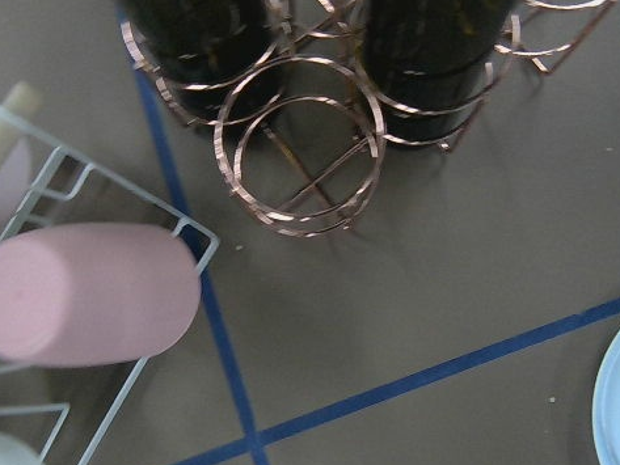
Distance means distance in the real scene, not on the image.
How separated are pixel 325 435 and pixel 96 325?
18.8 cm

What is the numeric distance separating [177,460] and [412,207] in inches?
9.15

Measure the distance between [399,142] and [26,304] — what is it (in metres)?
0.230

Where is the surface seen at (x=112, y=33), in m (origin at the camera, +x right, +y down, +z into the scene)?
(-0.141, -0.142, 0.445)

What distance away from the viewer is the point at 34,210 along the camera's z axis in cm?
42.9

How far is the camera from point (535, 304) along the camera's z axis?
16.03 inches

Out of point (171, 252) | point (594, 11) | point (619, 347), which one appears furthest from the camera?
point (594, 11)

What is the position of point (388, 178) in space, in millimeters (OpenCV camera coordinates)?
(54, -37, 423)

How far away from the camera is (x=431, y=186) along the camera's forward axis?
420 millimetres

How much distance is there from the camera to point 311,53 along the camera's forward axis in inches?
17.15

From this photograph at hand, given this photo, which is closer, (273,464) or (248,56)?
(248,56)

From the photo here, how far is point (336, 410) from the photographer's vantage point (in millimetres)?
403

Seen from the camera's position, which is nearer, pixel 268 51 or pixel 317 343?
pixel 268 51

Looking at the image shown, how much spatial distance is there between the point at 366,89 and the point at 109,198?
20.1cm

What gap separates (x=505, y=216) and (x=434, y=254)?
5.5 cm

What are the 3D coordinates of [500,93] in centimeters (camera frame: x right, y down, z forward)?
(13.3, -9.7, 42.7)

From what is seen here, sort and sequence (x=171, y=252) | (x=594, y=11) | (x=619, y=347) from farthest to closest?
(x=594, y=11)
(x=619, y=347)
(x=171, y=252)

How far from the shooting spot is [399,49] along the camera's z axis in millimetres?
293

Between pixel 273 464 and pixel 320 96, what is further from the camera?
pixel 320 96

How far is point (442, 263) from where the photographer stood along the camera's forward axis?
41.3 cm

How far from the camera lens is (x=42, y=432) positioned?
0.408 m

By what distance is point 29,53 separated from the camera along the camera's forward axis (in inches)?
17.54

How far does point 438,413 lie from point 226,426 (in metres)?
0.142
